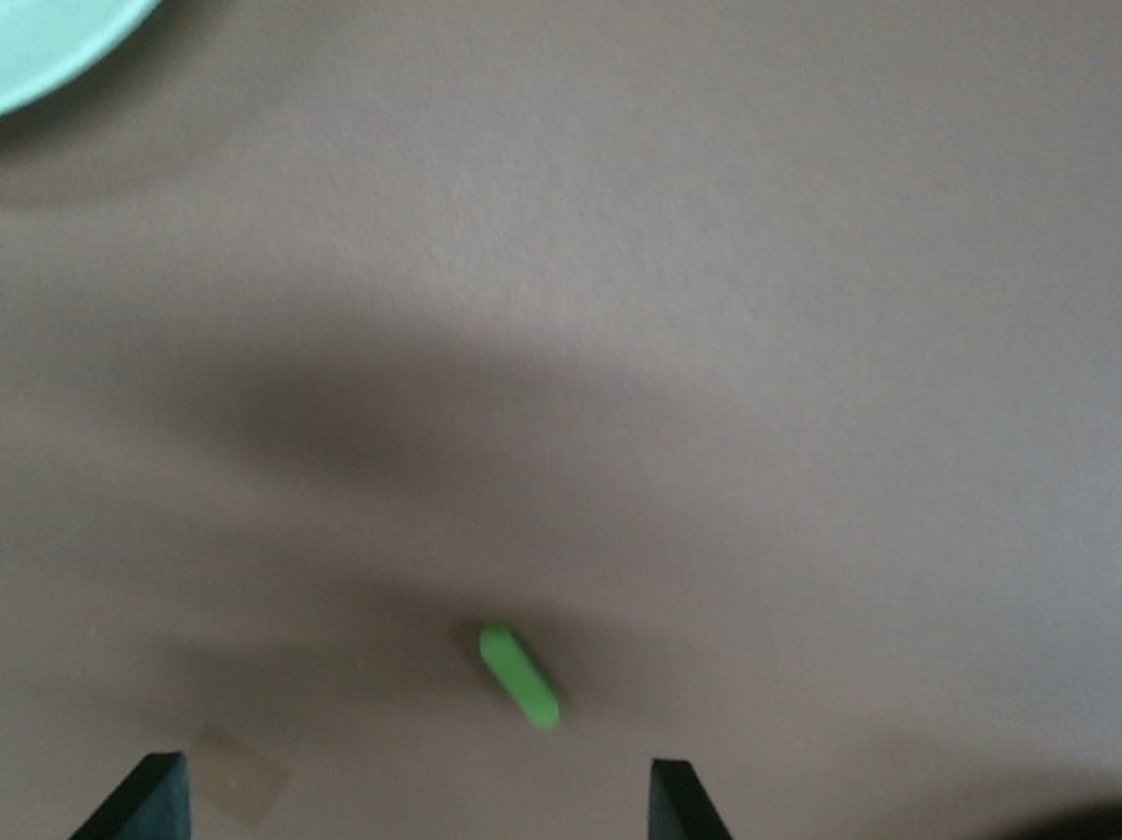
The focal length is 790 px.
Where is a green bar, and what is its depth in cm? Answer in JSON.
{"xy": [506, 654], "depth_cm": 21.8}
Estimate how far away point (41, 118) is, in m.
0.194
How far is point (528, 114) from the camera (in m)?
0.195
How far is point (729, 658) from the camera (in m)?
0.227
